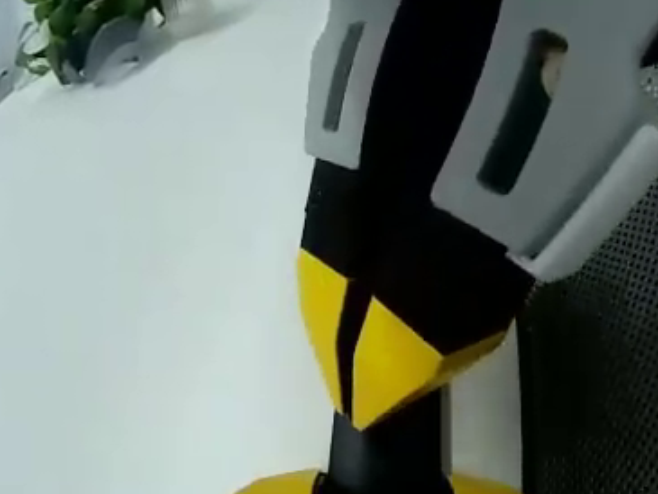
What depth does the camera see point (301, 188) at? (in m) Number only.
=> 0.220
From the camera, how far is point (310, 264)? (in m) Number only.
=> 0.095
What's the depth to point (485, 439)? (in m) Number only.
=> 0.117
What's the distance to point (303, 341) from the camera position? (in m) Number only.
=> 0.155
